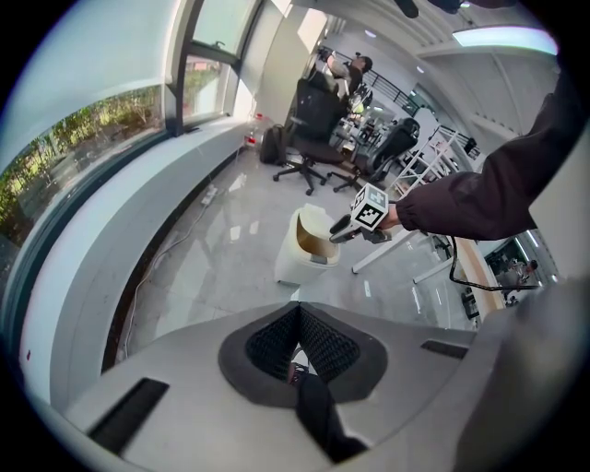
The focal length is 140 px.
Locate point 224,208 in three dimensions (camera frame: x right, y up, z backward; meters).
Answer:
(-0.531, 0.195, -0.963)

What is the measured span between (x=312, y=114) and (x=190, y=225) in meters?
1.493

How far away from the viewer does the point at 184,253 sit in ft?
2.232

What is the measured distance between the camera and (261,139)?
1.389 m

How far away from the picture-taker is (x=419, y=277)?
3.862 feet

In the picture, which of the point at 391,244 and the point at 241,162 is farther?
the point at 241,162

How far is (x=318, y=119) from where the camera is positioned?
1.211 meters

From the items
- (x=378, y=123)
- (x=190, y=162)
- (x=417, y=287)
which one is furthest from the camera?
(x=378, y=123)

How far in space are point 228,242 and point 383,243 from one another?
146.5 centimetres

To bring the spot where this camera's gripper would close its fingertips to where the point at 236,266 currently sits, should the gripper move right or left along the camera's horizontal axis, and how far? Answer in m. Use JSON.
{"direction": "left", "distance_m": 0.352}

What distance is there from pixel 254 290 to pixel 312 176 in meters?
1.535

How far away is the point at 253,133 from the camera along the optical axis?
1335 mm

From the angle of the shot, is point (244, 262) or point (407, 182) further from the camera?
point (407, 182)

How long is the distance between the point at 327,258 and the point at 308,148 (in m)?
1.004

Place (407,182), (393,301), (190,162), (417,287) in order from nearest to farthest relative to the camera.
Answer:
(190,162), (393,301), (417,287), (407,182)

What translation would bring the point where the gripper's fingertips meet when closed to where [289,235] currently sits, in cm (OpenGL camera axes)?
(-3.6, 5.1, -44.6)

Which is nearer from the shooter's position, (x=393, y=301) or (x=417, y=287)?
(x=393, y=301)

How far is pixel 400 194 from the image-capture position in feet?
9.258

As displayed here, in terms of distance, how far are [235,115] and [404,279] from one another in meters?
2.623

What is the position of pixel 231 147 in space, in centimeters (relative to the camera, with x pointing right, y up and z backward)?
(-65.5, 88.9, -121.8)

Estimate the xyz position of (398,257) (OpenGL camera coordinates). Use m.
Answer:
(1.150, -0.254, -1.356)

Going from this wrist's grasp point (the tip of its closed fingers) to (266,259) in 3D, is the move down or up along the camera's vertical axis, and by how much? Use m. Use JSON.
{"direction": "down", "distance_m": 0.099}

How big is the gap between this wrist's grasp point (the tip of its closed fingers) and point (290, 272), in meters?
0.499

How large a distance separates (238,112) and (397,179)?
11.722 ft

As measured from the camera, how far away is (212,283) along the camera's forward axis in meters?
0.658

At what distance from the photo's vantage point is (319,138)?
4.545 ft

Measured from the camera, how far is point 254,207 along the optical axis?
1.072 meters
